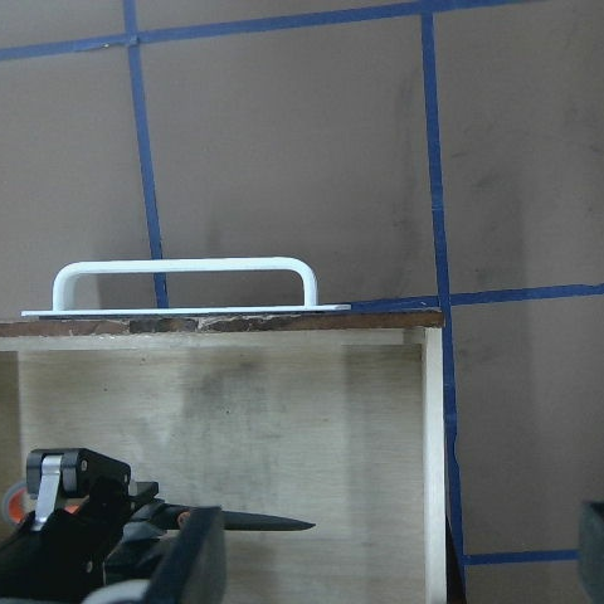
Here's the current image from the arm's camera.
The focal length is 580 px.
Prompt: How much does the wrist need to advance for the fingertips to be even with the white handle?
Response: 8.5 inches

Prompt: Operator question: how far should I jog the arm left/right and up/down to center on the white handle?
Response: 7.6 inches left and 2.2 inches up

